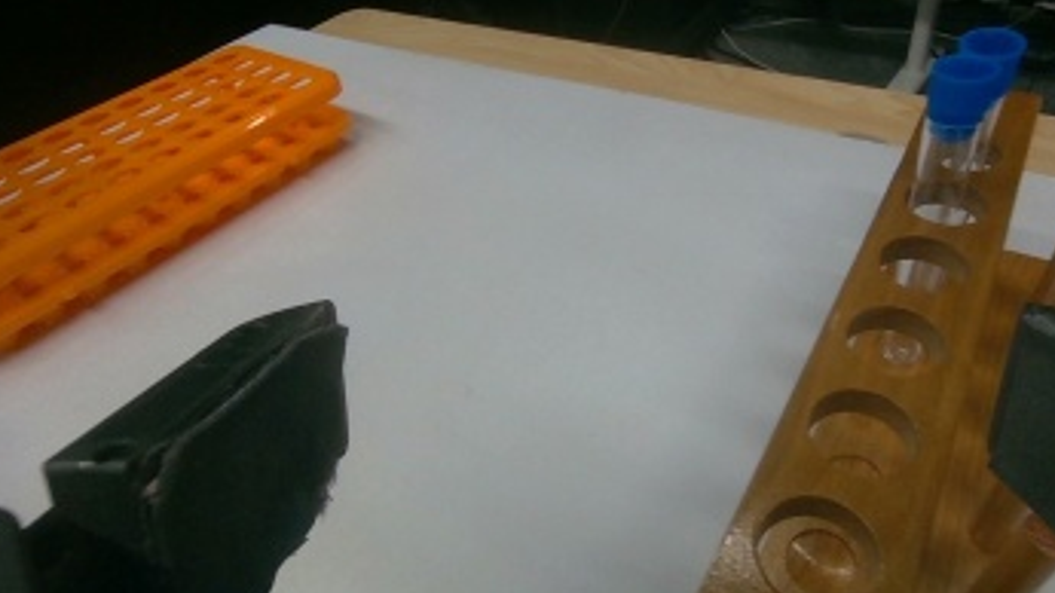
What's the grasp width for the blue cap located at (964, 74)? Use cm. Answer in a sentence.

Edge to edge, the blue cap located at (964, 74) spans 1.5 cm.

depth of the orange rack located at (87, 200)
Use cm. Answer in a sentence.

Relative to the camera, the orange rack located at (87, 200) sits at a depth of 33.7 cm.

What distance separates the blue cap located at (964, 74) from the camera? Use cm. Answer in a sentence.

The z-distance from the camera to the blue cap located at (964, 74) is 18.0 cm.

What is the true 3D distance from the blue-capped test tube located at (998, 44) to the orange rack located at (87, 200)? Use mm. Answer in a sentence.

The distance from the blue-capped test tube located at (998, 44) to the orange rack located at (87, 200) is 404 mm.

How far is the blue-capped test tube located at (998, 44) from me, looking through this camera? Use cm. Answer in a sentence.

In camera coordinates, the blue-capped test tube located at (998, 44) has a depth of 18.5 cm.

